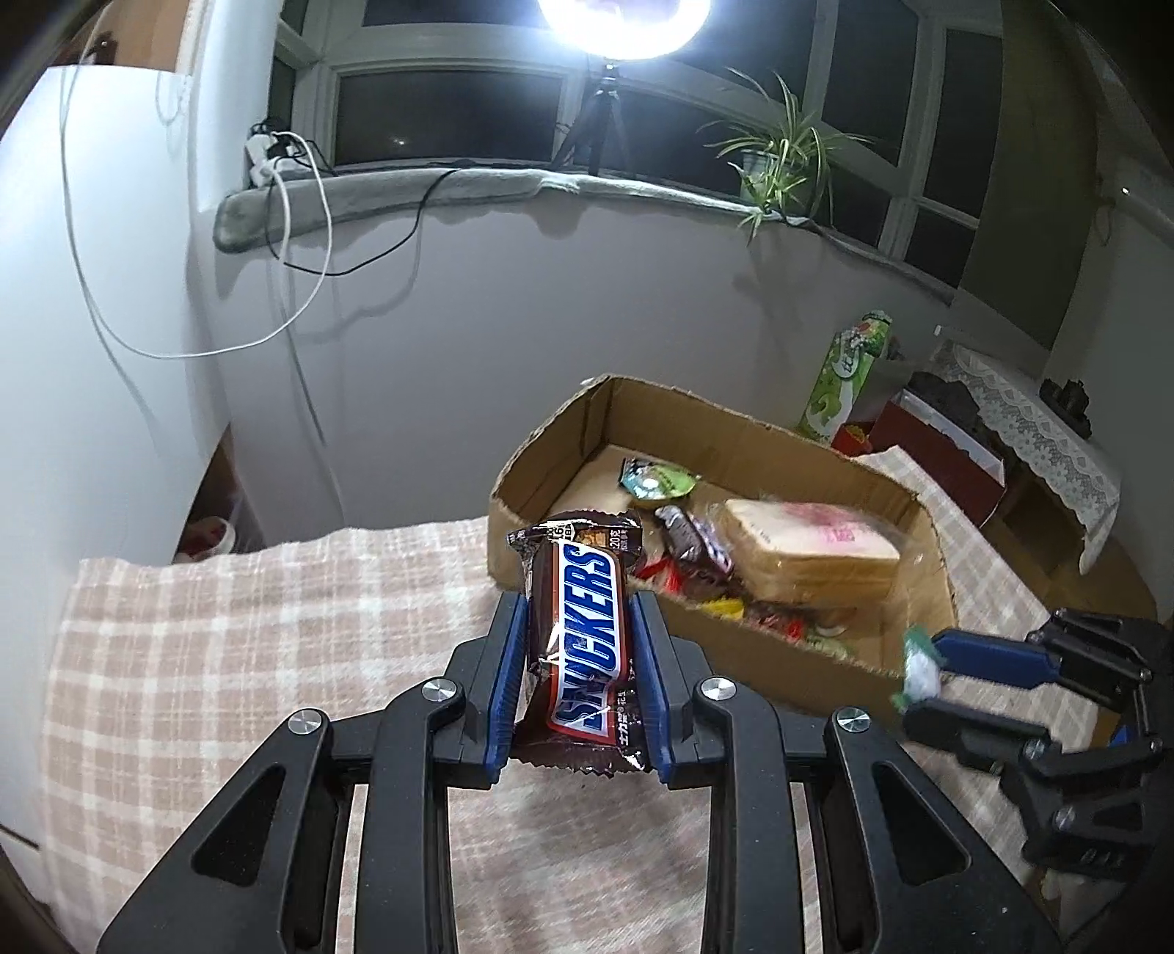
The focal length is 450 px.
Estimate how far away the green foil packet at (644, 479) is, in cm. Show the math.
Real span ≈ 4.7 cm
Endpoints: (619, 475), (692, 489)
Span in pixels = √((692 - 619)² + (489 - 475)²) = 74 px
Distance from the camera = focal length · real span / span in pixels = 450 · 4.7 / 74 = 28.6 cm
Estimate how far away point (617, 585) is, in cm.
11.5
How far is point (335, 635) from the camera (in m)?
0.196
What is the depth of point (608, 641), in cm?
10.1
